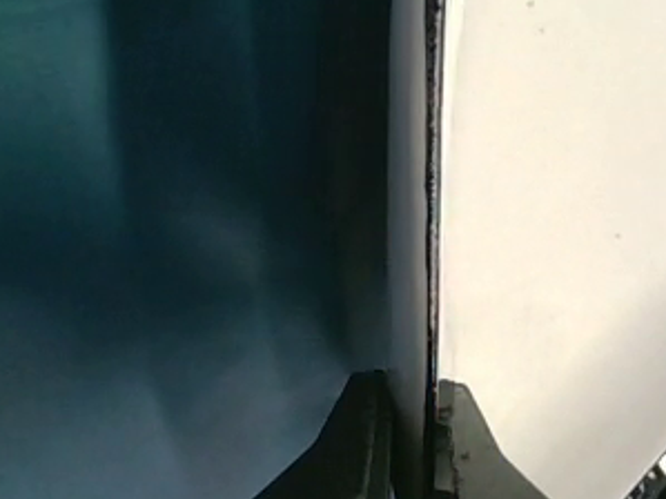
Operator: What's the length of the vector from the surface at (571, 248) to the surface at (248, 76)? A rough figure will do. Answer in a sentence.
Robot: A straight line from the surface at (571, 248) to the surface at (248, 76) would be 0.08 m long.
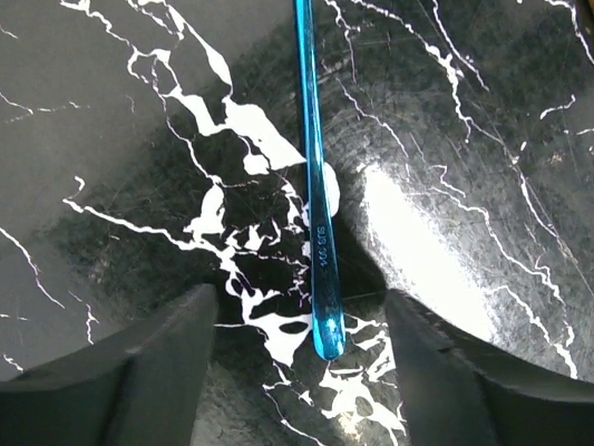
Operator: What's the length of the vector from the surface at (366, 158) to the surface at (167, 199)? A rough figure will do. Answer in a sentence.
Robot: A straight line from the surface at (366, 158) to the surface at (167, 199) would be 0.07 m long.
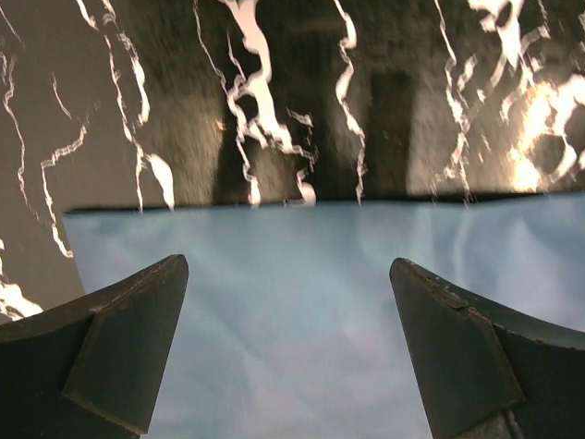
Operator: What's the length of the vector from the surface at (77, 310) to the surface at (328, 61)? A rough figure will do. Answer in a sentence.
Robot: A straight line from the surface at (77, 310) to the surface at (328, 61) would be 0.13 m long.
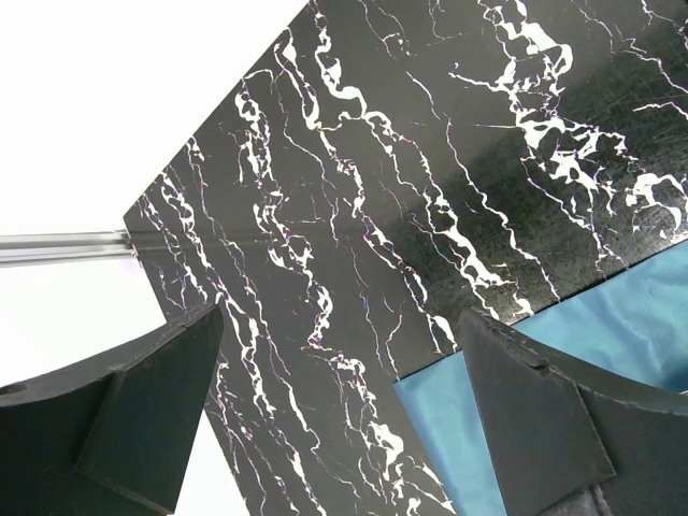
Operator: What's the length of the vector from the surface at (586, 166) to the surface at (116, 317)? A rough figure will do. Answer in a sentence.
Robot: A straight line from the surface at (586, 166) to the surface at (116, 317) would be 0.58 m long.
